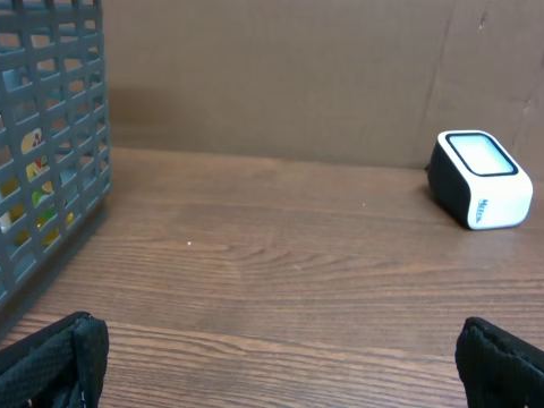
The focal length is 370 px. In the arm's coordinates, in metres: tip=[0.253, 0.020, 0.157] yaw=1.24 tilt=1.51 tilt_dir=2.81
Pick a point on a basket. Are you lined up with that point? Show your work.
Basket: at (13, 134)
Spot straight below the gripper: below the image
Gap right in the image ≈ -0.180 m
Gap up in the image ≈ 0.172 m
Image right, in the arm's axes = (cos(yaw), sin(yaw)) = (cos(1.24), sin(1.24)) = (0.325, 0.946)
Image up, in the arm's axes = (-sin(yaw), cos(yaw)) = (-0.946, 0.325)
Move = gap right × image right + gap up × image up = -0.180 × (0.325, 0.946) + 0.172 × (-0.946, 0.325) = (-0.221, -0.114) m
Target = tip + move = (0.253, 0.020) + (-0.221, -0.114) = (0.032, -0.094) m
Distance to move = √((-0.221)² + (-0.114)²) = 0.249 m
Lined up (within 0.02 m)? 0.249 ≥ 0.02, so no
